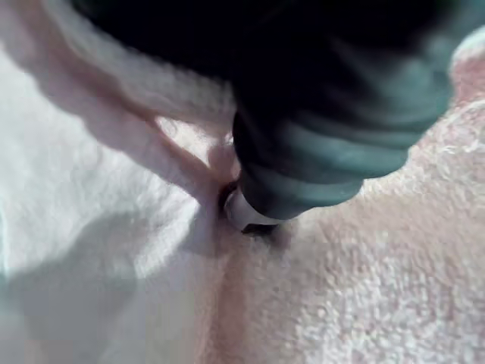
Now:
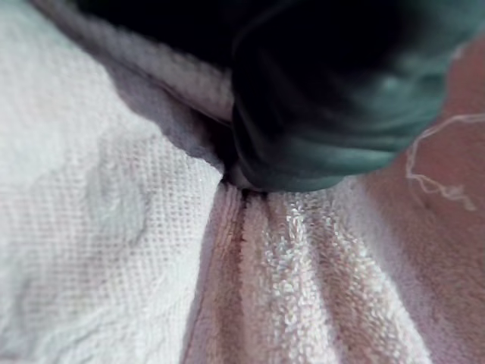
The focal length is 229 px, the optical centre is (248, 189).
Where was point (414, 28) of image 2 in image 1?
on the gripper
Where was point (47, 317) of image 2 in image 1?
out of view
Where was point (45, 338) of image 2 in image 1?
out of view
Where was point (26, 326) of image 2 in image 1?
out of view
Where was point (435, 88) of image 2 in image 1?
on the gripper
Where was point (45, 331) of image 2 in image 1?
out of view
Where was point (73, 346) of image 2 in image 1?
out of view
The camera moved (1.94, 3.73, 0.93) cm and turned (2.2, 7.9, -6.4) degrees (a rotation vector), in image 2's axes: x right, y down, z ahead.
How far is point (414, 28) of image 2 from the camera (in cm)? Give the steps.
Match in image 1: it moves with the camera, so can't triangulate
Depth by eye: about 5.0 cm
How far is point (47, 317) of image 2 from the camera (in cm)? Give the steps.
Match in image 1: out of view, so can't triangulate
Depth by eye: about 7.0 cm
